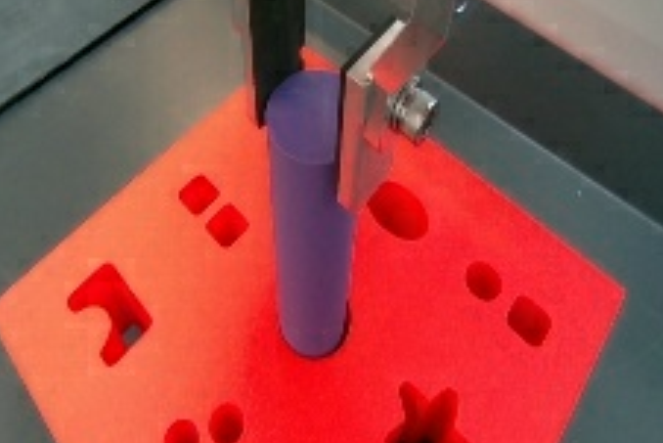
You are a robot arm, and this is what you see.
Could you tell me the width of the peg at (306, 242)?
2.6 cm
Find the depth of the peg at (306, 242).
15.9 cm
